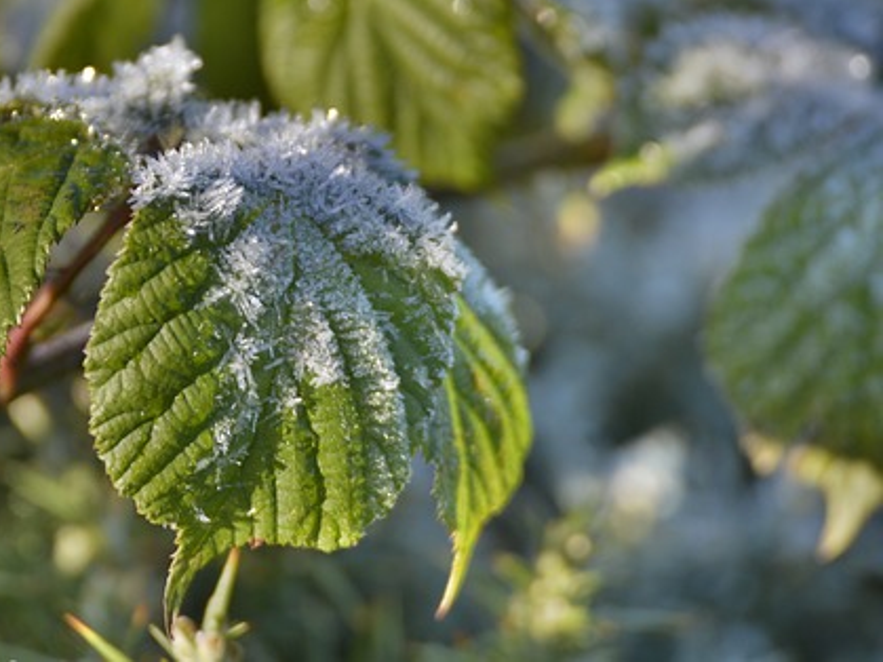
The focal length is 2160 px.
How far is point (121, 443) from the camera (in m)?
0.252
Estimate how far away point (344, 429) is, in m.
0.253
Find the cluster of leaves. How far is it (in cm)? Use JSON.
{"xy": [190, 317], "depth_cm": 25.7}
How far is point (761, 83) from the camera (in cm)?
37.0
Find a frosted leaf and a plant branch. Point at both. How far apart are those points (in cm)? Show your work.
Frosted leaf: at (272, 340), depth ≈ 25.7 cm
Plant branch: at (49, 304), depth ≈ 28.0 cm
Gap across the image ≈ 2.8 cm
Depth gap = 28.0 - 25.7 = 2.3 cm
Total distance = √(gap across the image² + depth gap²) = √(2.8² + 2.3²) = 3.6 cm
